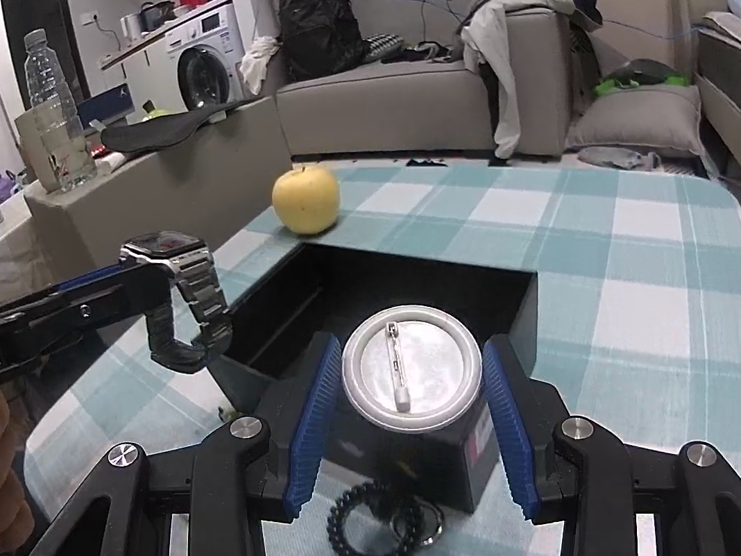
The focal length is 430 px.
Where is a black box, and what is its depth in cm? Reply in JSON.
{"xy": [322, 287], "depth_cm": 32.5}
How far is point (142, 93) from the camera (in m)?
2.393
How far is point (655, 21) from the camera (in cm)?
149.1
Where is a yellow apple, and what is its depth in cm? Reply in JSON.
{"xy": [306, 194], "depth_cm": 43.8}
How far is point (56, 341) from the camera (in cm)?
10.8
